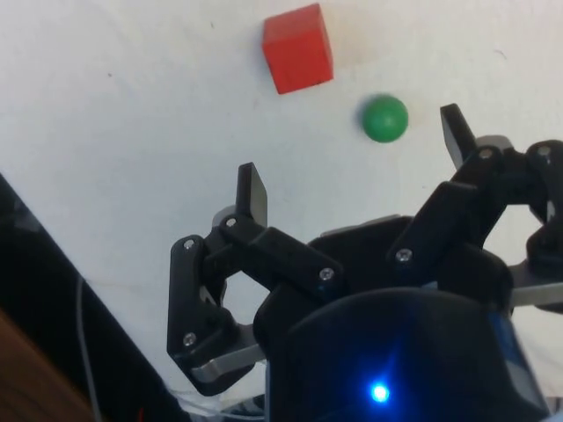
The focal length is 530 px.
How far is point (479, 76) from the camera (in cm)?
49.7
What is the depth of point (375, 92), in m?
0.511
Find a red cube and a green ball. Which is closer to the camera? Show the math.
Red cube: at (298, 59), depth: about 43.8 cm
Green ball: at (384, 117), depth: about 49.0 cm
Depths: 43.8 < 49.0
Answer: red cube
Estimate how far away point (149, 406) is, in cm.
115.7
